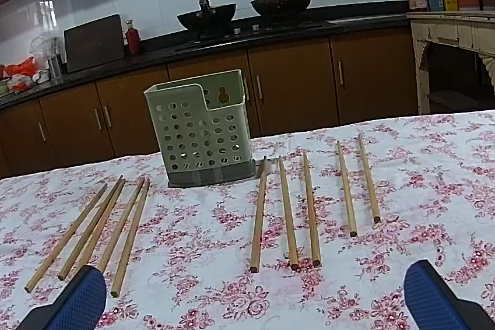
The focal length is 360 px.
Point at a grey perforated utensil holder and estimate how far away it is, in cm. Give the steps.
Location: (199, 114)
Endpoints: (157, 139), (247, 122)
Size in the image = sqrt((247 - 157)^2 + (139 - 122)^2) = 92 px
Actual size ≈ 12.9 cm
Distance = focal length * actual size / size in the image = 360 * 12.9 / 92 = 50.5 cm
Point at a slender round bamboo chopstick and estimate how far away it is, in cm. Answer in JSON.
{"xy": [371, 188], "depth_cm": 41.9}
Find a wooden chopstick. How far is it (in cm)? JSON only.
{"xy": [73, 227], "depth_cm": 44.2}
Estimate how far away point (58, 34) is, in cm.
209.6
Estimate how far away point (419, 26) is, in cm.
138.8
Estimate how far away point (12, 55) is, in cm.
213.7
